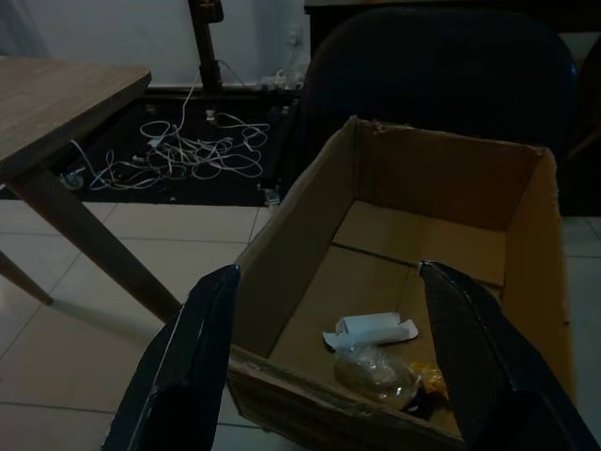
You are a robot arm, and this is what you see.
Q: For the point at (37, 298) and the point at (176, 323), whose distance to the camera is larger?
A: I think the point at (37, 298).
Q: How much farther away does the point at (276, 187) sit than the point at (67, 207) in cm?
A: Roughly 85.5 cm.
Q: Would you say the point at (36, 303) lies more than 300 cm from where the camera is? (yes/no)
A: no
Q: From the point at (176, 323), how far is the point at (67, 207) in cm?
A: Somewhere around 49.7 cm.
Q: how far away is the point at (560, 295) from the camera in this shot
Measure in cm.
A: 36.9 cm.
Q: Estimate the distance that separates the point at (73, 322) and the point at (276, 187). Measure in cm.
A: It's about 73.3 cm.
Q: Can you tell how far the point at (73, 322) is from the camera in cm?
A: Looks like 106.6 cm.
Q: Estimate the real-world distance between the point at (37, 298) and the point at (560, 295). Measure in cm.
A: Close to 123.7 cm.
